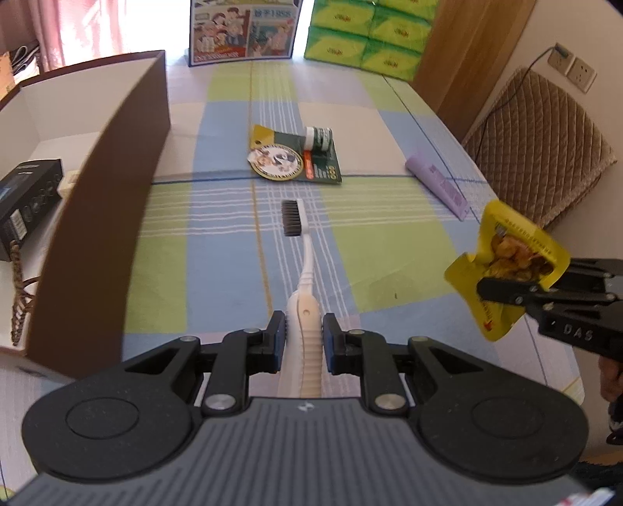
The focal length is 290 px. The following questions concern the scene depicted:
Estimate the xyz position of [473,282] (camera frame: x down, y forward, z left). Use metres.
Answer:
(0.029, 0.201, -0.134)

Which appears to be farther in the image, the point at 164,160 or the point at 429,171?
the point at 429,171

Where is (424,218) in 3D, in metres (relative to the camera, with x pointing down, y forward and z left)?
(-0.033, 0.333, -0.146)

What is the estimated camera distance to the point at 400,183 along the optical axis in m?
0.36

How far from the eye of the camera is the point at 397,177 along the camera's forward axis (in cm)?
36.6

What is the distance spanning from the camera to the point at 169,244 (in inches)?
9.94

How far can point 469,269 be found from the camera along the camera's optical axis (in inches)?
8.01

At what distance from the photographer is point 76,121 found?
288 mm

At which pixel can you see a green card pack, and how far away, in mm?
[311,164], 346 mm

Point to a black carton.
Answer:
[27,202]

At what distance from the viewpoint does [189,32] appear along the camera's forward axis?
1.290ft

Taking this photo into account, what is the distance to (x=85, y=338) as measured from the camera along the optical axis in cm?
13.2

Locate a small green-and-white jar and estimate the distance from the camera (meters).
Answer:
(318,137), 0.339 meters

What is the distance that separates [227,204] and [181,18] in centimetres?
151.1

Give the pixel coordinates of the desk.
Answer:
(234,273)

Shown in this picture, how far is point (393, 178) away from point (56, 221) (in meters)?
0.36

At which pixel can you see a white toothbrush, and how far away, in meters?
(303, 310), 0.141 meters

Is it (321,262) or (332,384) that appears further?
(321,262)

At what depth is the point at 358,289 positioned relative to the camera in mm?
262

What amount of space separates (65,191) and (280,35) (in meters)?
0.49

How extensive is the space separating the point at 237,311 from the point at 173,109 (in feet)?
1.08

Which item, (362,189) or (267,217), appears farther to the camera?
(362,189)
